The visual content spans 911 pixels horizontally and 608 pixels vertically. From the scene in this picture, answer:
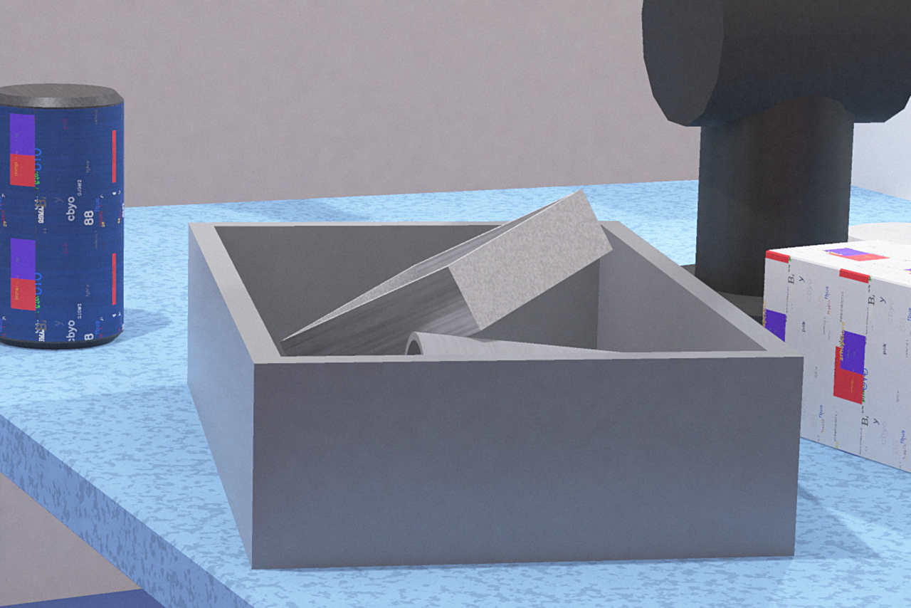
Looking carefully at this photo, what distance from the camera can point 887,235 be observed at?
60.38 inches

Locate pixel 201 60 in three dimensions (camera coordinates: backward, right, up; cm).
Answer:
(-381.2, -34.3, 33.0)

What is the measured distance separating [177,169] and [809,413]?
8.784 ft

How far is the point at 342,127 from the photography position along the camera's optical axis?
3.931 m

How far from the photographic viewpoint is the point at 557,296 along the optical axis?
1303 millimetres

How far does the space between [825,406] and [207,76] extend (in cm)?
268.9

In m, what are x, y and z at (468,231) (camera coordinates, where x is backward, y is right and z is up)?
(-1.290, 0.006, 0.033)

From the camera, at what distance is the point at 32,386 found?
128.0 centimetres

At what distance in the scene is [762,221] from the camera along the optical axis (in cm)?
134.1

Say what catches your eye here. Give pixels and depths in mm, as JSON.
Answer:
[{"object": "tray", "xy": [462, 284], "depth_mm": 1062}]

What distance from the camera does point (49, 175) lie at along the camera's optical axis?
133.7cm

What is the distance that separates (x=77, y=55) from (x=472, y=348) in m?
2.741

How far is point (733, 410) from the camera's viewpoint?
1.021 m

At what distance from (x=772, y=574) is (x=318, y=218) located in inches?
31.00

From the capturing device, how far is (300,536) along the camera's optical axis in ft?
3.290

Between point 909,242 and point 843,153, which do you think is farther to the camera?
point 909,242

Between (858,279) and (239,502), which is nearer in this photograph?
(239,502)

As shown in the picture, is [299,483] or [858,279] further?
[858,279]
